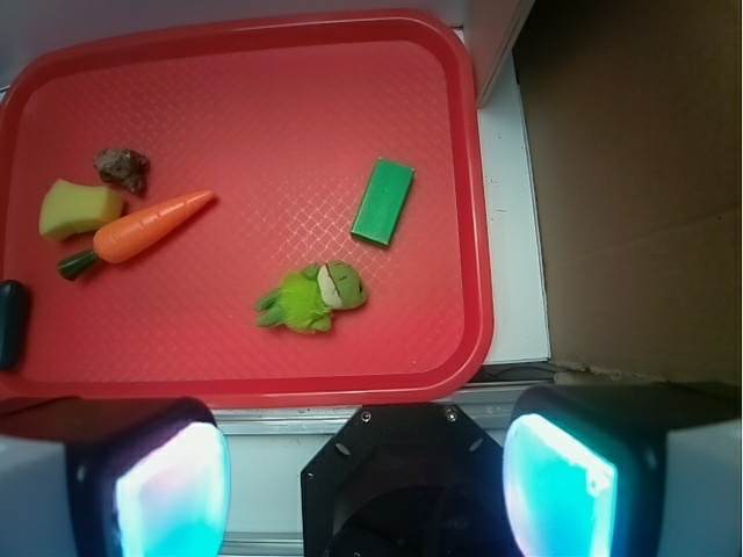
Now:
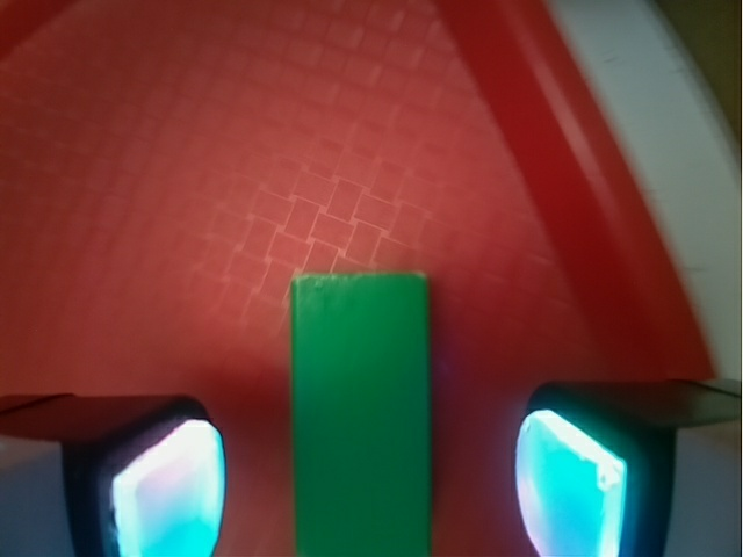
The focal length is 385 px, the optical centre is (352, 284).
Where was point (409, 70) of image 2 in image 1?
[428, 117]
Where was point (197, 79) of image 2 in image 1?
[361, 93]
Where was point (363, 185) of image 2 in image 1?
[400, 146]
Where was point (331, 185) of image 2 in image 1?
[390, 142]
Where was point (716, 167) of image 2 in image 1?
[520, 184]
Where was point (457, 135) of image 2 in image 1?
[435, 142]
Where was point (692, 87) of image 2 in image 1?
[523, 155]
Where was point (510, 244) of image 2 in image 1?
[439, 180]
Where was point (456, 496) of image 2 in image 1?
[392, 253]
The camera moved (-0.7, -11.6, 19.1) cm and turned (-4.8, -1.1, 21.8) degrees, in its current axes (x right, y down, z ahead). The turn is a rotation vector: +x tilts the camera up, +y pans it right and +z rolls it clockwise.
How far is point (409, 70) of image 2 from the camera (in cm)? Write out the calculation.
Match in image 1: (428, 117)
Lens distortion: small
Corrected for the turn = (428, 117) rotated by (4.8, 1.1, -21.8) degrees = (362, 59)
Parallax in x = 362 − 409 = -47 px
Pixels from centre = 362 − 352 = 10 px
Depth = (focal length × move right − pixels from centre × move ahead) ÷ parallax = (385 × (-0.7) − 10 × 19.1) ÷ (-47) = (-269.5 − 191) ÷ (-47) = -460.5 ÷ (-47) = 9.8 cm
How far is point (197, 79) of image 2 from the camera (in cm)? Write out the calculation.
Match in image 1: (361, 93)
Lens distortion: small
Corrected for the turn = (361, 93) rotated by (4.8, 1.1, -21.8) degrees = (288, 62)
Parallax in x = 288 − 197 = 91 px
Pixels from centre = 288 − 352 = -64 px
Depth = (focal length × move right − pixels from centre × move ahead) ÷ parallax = (385 × (-0.7) − (-64) × 19.1) ÷ 91 = (-269.5 − (-1222.4)) ÷ 91 = 952.9 ÷ 91 = 10.5 cm
